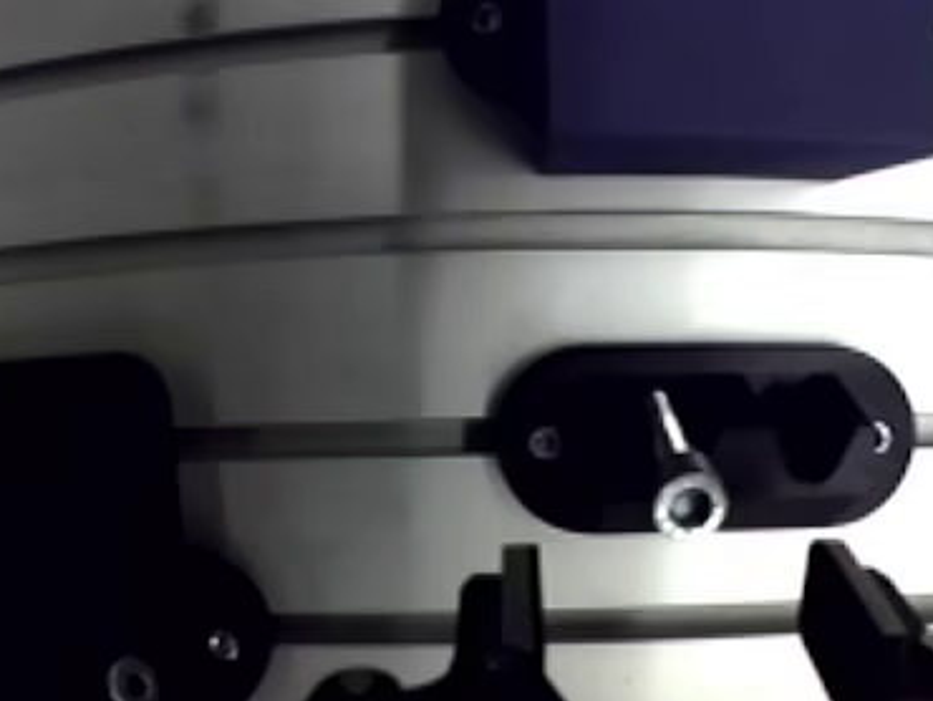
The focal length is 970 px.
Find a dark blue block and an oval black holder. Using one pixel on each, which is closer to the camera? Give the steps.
Dark blue block: at (742, 79), depth ≈ 15.3 cm
Oval black holder: at (578, 467), depth ≈ 22.6 cm
Depths: 15.3 < 22.6
Closer: dark blue block
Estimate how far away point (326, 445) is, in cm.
24.5
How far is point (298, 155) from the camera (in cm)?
22.2
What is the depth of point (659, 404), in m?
0.22
